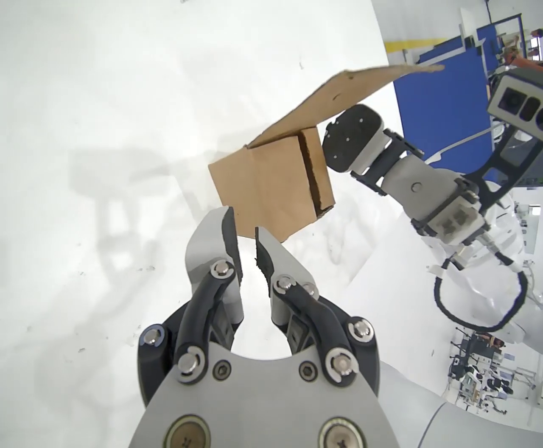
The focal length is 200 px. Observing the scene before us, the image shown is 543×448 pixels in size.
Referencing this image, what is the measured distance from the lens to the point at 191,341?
0.06 meters

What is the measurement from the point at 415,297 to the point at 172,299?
3705 mm

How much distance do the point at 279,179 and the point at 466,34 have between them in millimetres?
2149

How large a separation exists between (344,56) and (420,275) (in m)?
3.53

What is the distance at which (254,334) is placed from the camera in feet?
0.84

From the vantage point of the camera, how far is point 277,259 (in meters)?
0.10

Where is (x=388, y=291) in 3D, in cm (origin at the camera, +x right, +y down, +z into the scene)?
(147.2, 73.8, 235.7)

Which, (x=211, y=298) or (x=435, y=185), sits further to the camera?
(x=435, y=185)

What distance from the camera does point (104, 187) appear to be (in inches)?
6.18

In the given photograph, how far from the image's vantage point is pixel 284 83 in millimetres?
257

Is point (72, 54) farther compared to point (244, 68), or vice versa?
point (244, 68)

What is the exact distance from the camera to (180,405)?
0.168ft

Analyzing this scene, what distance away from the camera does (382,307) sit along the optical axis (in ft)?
7.52

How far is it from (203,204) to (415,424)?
431 millimetres

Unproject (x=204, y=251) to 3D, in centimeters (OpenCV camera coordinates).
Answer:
(-3.0, 1.1, 10.2)

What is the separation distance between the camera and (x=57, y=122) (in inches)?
5.34

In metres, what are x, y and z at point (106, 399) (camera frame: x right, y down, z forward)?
(-0.140, 0.150, 0.164)

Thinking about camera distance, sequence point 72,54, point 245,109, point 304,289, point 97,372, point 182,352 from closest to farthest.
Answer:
point 182,352 → point 304,289 → point 72,54 → point 97,372 → point 245,109

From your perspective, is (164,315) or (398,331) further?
(398,331)

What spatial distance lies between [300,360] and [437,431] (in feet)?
1.30

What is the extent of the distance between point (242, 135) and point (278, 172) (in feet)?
0.32

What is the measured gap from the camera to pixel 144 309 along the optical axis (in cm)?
18.0

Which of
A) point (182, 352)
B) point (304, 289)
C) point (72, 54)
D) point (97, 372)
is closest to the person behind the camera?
point (182, 352)
